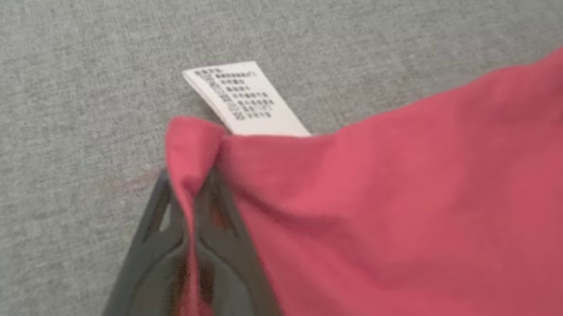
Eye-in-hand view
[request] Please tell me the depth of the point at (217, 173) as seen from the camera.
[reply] 0.097 meters
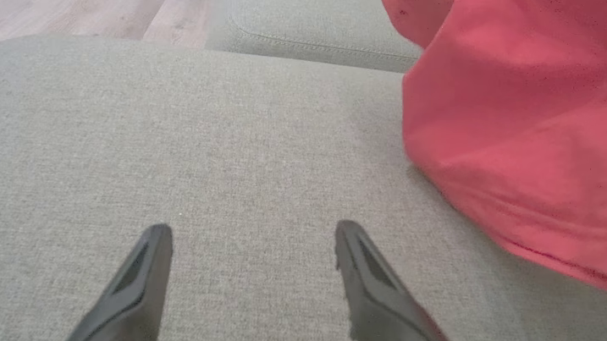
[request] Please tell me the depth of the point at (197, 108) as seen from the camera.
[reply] 0.303 meters
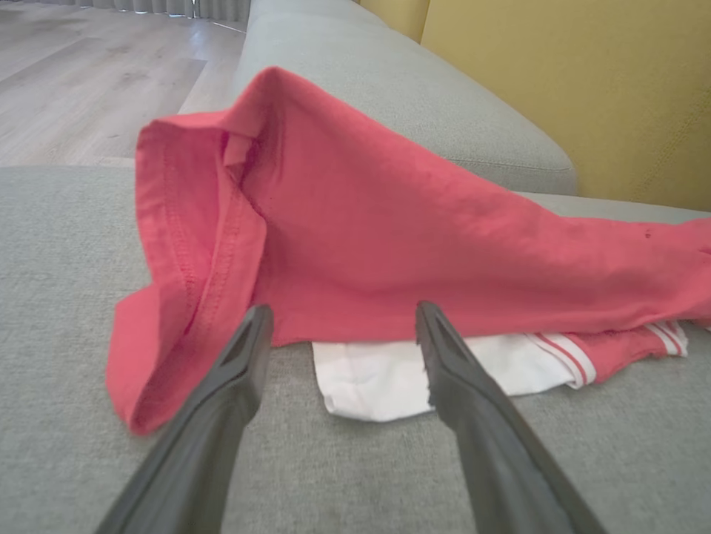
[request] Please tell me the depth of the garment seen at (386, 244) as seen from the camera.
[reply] 0.166 meters
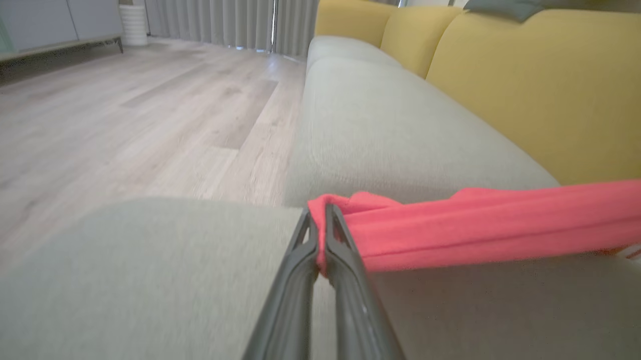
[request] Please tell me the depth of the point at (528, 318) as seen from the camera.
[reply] 0.188 meters
